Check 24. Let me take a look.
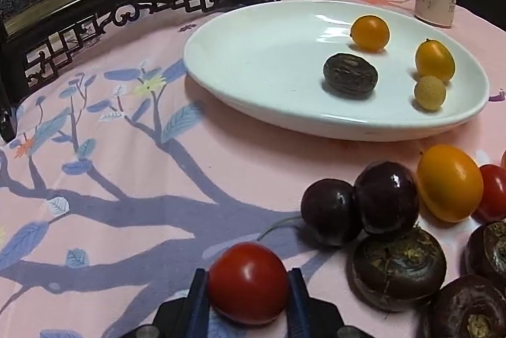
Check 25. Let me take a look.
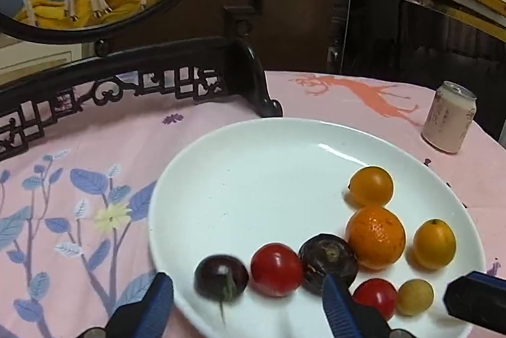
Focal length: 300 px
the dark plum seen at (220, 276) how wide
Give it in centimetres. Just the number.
3.0
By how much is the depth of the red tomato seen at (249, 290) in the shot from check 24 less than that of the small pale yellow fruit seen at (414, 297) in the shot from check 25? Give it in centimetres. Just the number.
6.0
